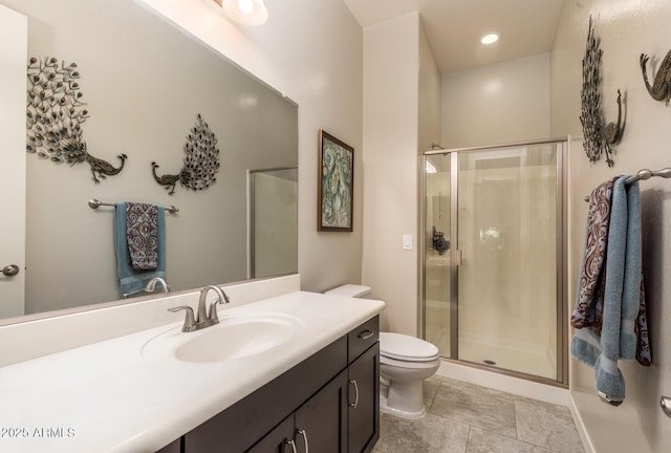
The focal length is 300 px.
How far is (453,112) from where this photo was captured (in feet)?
10.8

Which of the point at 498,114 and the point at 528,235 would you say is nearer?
the point at 528,235

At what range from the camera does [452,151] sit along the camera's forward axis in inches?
97.2

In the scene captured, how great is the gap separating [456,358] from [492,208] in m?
1.27

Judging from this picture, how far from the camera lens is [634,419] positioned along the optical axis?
1040mm

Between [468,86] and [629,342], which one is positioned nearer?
[629,342]

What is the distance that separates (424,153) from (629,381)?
184 centimetres

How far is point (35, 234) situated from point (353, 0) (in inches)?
95.0

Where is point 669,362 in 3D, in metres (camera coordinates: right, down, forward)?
(0.92, 0.38, 0.82)

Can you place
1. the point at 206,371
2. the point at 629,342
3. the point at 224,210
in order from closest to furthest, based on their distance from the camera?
the point at 206,371 → the point at 629,342 → the point at 224,210

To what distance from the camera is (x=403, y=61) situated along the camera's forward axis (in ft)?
7.77

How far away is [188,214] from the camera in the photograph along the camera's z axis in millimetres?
1143

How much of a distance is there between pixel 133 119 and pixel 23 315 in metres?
0.63

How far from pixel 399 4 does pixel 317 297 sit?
223 centimetres

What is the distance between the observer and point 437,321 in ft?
8.30

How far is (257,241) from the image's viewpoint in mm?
1438

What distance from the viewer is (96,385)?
0.62 metres

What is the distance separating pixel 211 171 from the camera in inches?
48.6

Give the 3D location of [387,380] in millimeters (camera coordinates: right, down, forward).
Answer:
(341, 1008, 1957)

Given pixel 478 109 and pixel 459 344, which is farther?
pixel 478 109

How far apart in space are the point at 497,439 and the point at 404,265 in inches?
46.0

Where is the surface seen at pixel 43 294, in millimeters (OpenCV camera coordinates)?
(-764, 177, 780)

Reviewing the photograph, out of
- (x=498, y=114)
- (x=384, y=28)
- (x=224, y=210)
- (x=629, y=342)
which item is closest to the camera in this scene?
(x=629, y=342)
